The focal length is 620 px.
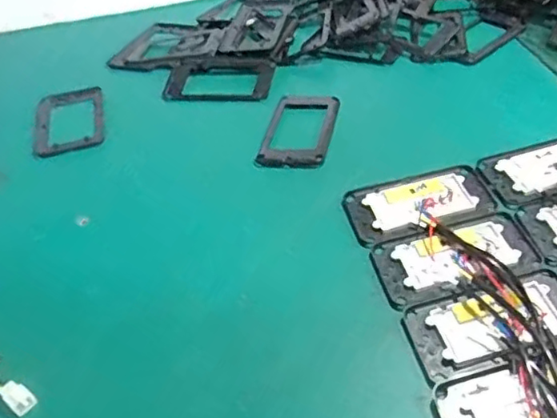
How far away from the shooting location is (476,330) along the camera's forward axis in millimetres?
531

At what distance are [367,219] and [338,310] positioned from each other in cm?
11.8

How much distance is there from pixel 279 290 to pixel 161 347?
12.7 centimetres

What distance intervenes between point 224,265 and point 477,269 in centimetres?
27.0

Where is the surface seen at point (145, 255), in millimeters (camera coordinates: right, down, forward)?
(-143, 50, 708)

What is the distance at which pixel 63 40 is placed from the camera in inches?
44.20

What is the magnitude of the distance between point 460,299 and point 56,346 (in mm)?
387

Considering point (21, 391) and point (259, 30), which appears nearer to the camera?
point (21, 391)

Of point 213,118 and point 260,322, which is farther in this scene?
point 213,118

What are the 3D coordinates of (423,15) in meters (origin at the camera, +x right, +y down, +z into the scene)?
(0.238, -0.316, 0.981)

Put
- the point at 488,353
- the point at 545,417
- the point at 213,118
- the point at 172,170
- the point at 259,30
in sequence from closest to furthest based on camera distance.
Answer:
1. the point at 545,417
2. the point at 488,353
3. the point at 172,170
4. the point at 213,118
5. the point at 259,30

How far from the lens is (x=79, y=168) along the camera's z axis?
82.6cm

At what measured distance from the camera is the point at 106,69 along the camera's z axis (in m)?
1.041

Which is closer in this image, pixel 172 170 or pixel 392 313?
pixel 392 313

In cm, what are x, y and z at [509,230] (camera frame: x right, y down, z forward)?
(24.2, 2.2, 62.0)

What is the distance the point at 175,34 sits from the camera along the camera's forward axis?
1104 mm

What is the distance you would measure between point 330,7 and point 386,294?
648mm

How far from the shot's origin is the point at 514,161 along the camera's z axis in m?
0.697

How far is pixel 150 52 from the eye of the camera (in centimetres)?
108.0

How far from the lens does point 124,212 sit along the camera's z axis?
0.758 m

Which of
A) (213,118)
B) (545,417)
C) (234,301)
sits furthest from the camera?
(213,118)

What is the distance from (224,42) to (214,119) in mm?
161

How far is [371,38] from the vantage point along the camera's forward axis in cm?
96.7
